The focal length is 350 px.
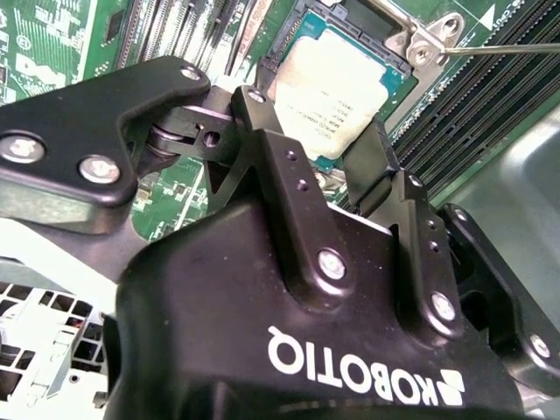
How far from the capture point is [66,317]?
227 mm

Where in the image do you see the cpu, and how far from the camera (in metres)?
[337, 87], 0.131 metres

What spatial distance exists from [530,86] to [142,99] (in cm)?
14.8

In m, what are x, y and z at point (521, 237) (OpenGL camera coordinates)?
(0.099, -0.012, -0.141)

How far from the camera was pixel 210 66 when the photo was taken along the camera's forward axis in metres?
0.135

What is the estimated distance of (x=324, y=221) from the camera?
0.070 m

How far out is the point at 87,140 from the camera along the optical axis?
6.2cm

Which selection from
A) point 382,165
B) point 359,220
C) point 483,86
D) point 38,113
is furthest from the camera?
point 483,86

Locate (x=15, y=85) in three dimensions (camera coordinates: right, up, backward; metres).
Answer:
(-0.111, 0.052, -0.145)

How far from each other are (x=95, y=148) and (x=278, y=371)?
0.160ft

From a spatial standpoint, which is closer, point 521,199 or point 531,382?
point 531,382

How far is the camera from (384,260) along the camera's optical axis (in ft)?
0.261

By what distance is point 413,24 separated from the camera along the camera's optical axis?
4.85 inches

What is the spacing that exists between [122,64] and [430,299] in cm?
13.4

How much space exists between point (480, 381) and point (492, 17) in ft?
0.402

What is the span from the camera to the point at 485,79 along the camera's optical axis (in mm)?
138

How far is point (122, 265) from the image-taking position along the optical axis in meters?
0.060

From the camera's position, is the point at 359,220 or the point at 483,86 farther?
the point at 483,86

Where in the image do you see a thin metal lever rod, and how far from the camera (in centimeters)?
(507, 48), 10.6 centimeters
